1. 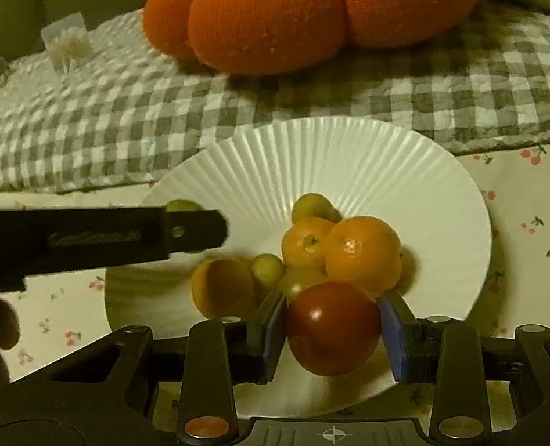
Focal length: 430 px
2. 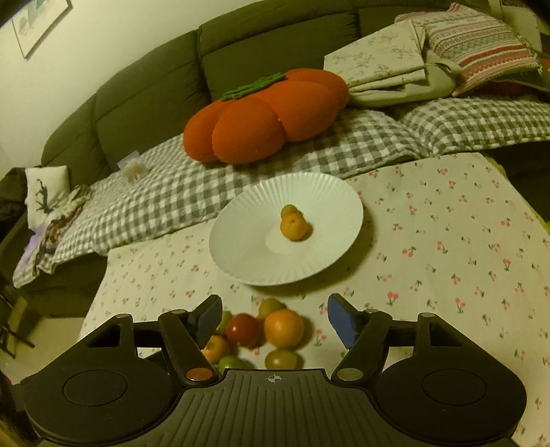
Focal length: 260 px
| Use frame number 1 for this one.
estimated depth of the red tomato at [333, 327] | 126mm. |
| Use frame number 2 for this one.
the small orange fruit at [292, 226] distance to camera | 341mm. |
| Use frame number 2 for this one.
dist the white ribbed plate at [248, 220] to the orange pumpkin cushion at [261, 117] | 174mm. |
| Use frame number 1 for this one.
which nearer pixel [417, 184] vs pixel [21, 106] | Pixel [417, 184]. |
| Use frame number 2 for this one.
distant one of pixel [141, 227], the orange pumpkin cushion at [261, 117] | Pixel [141, 227]. |
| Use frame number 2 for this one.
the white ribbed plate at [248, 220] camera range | 394mm. |
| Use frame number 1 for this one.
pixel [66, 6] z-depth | 896mm. |
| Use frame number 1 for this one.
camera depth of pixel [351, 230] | 205mm. |
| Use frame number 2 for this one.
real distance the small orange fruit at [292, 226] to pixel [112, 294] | 380mm. |
